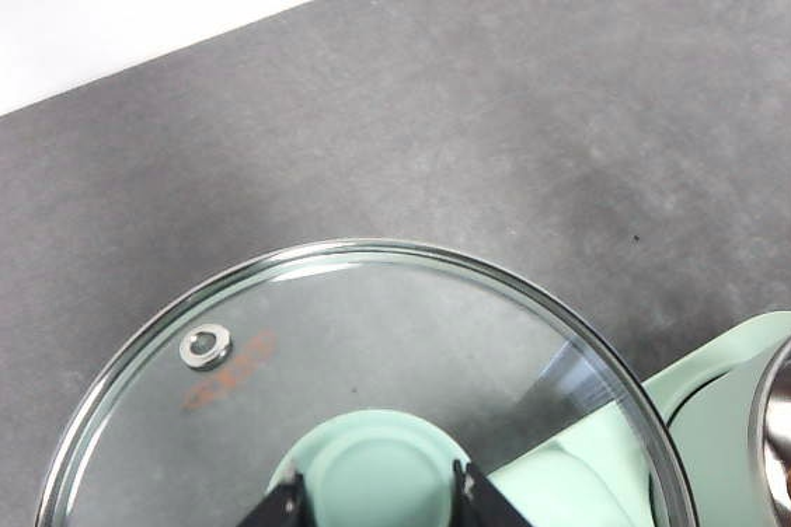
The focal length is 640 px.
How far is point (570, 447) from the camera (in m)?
0.253
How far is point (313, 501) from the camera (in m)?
0.111
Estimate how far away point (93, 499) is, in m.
0.150
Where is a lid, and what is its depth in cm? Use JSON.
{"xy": [443, 358], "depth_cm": 37.1}
